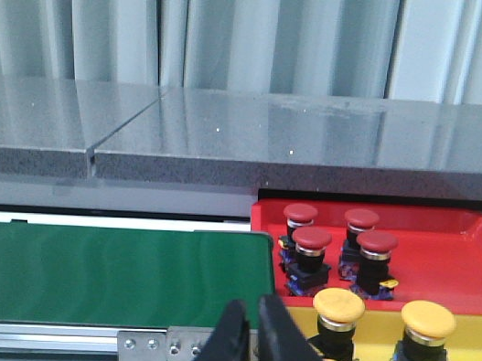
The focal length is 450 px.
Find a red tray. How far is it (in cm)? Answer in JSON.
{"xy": [455, 260], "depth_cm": 56.2}
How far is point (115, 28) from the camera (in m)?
1.18
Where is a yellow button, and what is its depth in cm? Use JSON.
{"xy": [337, 305], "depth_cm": 32.8}
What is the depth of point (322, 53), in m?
1.22
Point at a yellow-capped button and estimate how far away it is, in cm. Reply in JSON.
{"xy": [429, 319], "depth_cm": 32.0}
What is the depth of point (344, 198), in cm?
62.5
